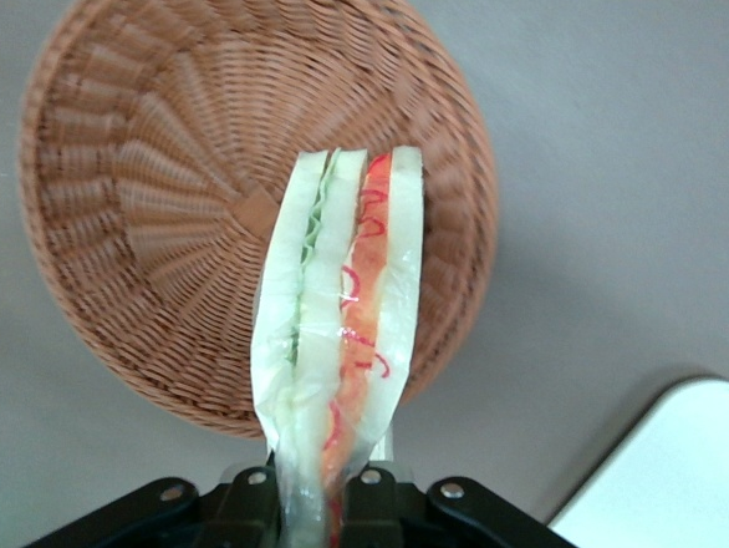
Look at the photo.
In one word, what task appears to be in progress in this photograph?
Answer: Grasping
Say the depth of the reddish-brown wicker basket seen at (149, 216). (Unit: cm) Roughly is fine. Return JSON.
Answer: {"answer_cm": 34}
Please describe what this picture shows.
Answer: A black gripper holds a wrapped item resembling a sandwich, with pale, green and orange-red layers, above a round woven basket on a plain grey surface.
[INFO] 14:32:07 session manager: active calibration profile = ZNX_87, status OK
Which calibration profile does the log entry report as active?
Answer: The active calibration profile is ZNX_87.
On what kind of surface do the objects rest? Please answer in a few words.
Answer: A plain grey surface
